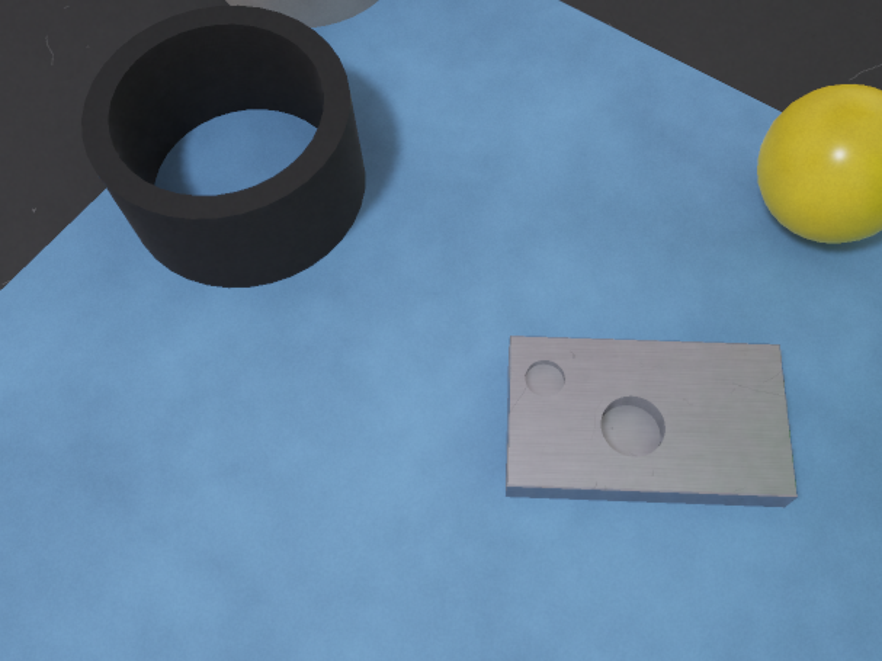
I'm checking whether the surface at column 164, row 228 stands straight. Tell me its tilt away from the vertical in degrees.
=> 0°
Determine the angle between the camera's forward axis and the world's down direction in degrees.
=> 26°
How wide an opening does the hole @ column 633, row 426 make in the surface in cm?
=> 2 cm
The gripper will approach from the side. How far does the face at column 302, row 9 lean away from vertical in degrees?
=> 5°
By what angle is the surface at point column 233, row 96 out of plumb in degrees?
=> 0°
